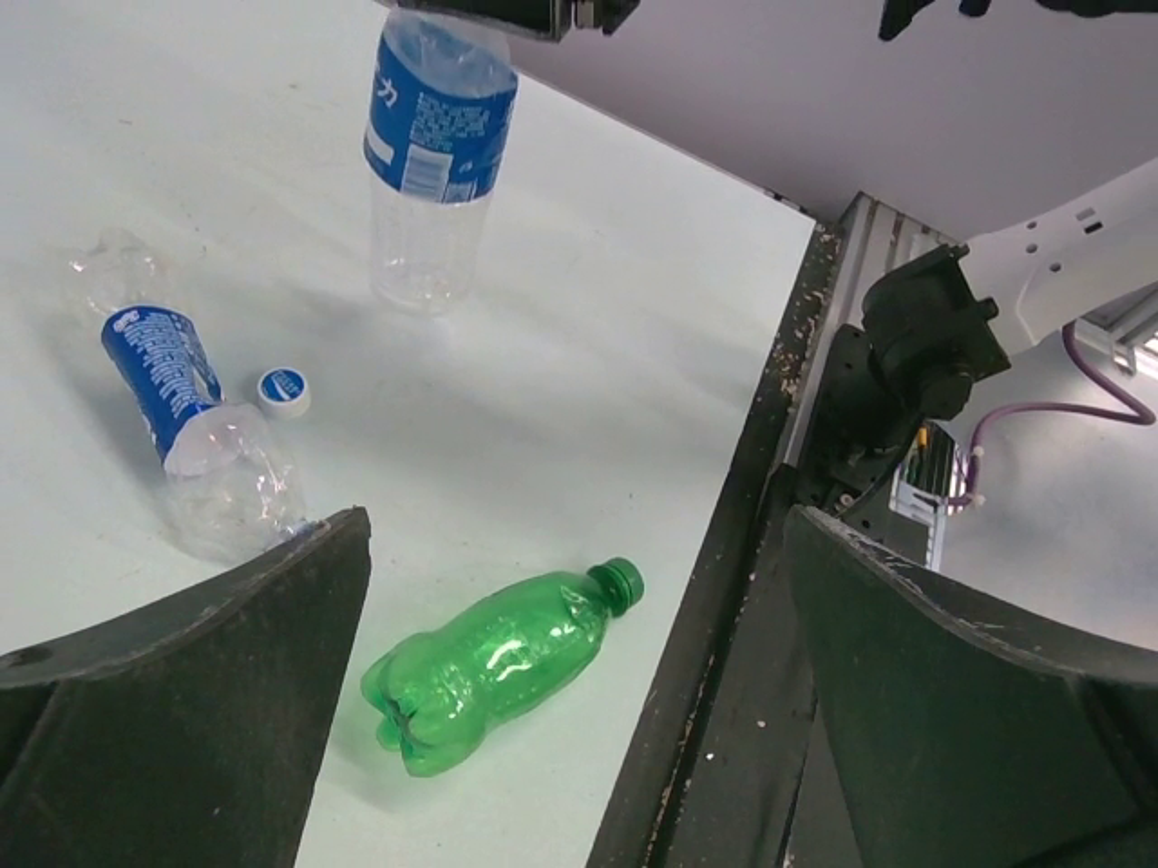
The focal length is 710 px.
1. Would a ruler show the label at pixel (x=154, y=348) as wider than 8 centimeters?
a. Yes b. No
b
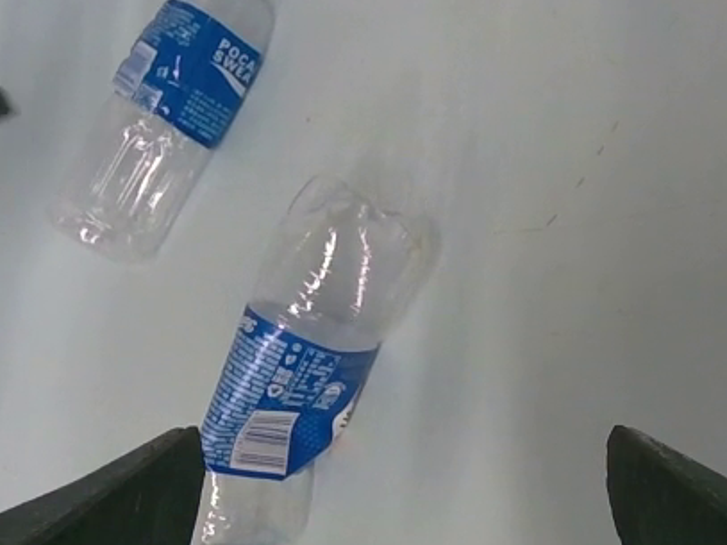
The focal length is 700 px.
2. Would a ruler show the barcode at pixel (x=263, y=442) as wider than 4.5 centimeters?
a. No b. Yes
a
